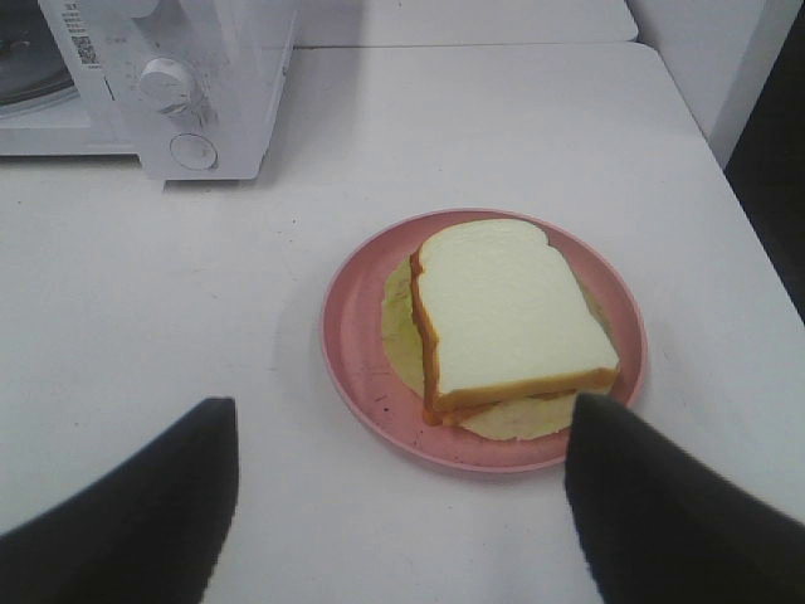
<question>In which lateral direction, left or right, does the sandwich near (510,316) sit relative to the gripper?</question>
<answer>Hmm, right.</answer>
<question>To center the gripper on the round pink plate near (359,346), go left or right?</question>
<answer>Left, judging by the image.</answer>
<question>Give the depth of the round pink plate near (359,346) relative to the camera. (Unit: cm)</question>
<answer>Maybe 41.6 centimetres.</answer>
<question>Still short of the sandwich near (510,316) after the jaws advance 30 centimetres straight ahead? Yes or no?</question>
<answer>no</answer>
